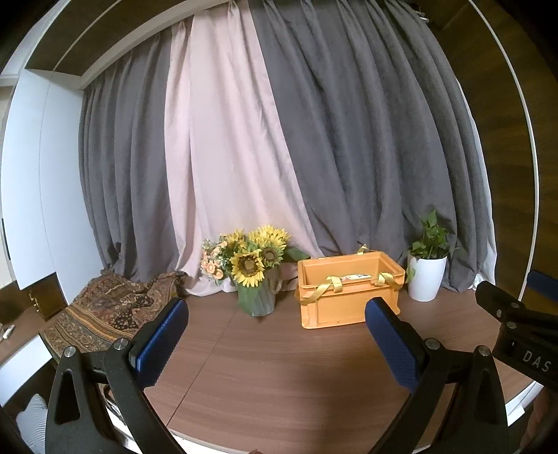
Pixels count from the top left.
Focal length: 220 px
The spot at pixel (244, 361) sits 18.0 inches from the camera.
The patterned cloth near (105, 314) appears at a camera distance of 22.5 inches.
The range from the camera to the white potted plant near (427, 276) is 20.3 inches.
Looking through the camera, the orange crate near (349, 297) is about 20.3 inches away.
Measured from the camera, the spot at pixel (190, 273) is 32.3 inches away.
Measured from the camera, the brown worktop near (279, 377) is 15.6 inches away.
